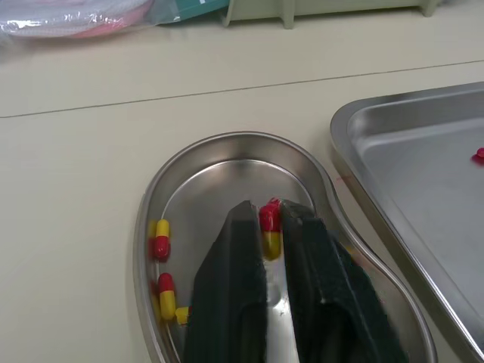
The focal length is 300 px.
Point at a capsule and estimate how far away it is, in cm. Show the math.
Position in the image: (165, 281)
Edge pixels: (165, 273), (168, 319)
Apparent size = √((168 - 165)² + (319 - 273)²) = 46 px
Real size ≈ 2.3 cm
Distance from the camera = focal length × real size / apparent size = 300 × 2.3 / 46 = 15.0 cm
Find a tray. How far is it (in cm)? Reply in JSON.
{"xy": [228, 169], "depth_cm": 20.2}
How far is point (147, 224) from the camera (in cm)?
16.4
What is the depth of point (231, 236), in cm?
7.4
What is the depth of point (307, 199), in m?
0.186
